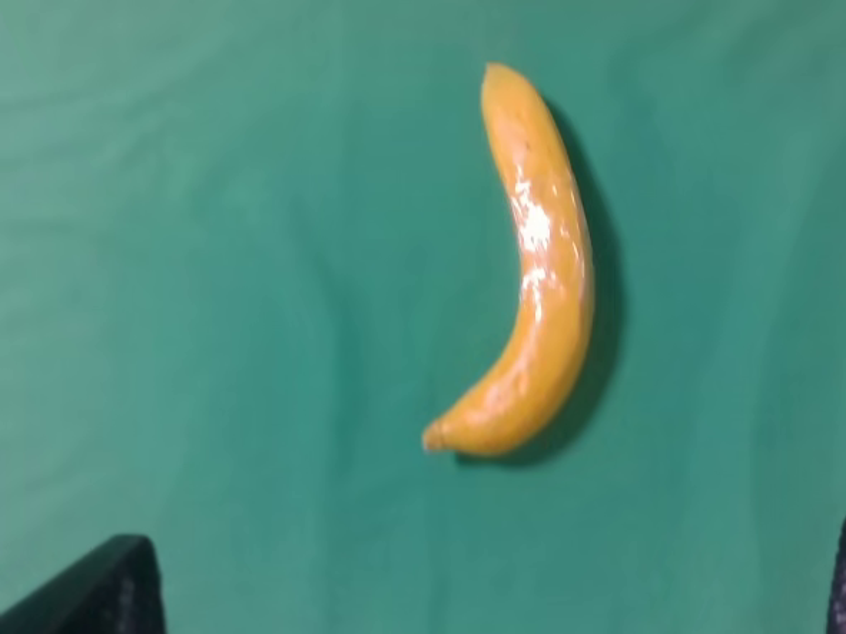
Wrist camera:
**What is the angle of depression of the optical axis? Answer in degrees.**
72°

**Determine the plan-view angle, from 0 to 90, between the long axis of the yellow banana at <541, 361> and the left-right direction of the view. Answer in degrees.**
80°

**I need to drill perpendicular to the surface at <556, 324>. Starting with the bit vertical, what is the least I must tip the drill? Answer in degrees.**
4°

